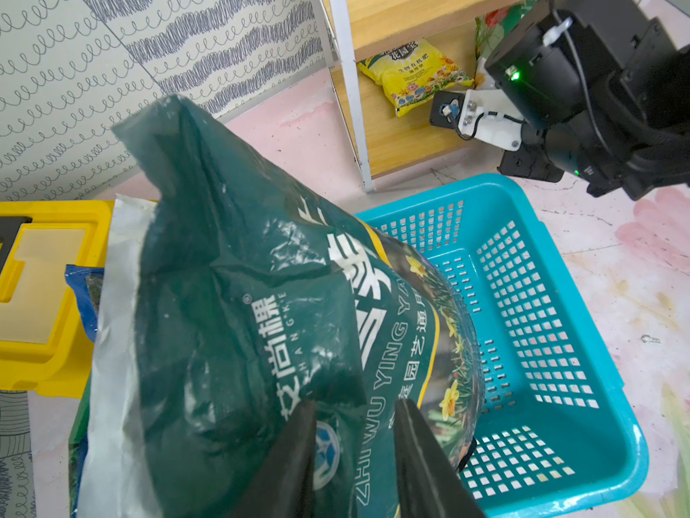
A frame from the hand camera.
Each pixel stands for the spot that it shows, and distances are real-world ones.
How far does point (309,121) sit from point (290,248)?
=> 42.9 cm
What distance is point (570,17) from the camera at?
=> 15.9 cm
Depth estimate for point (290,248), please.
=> 10.6 cm
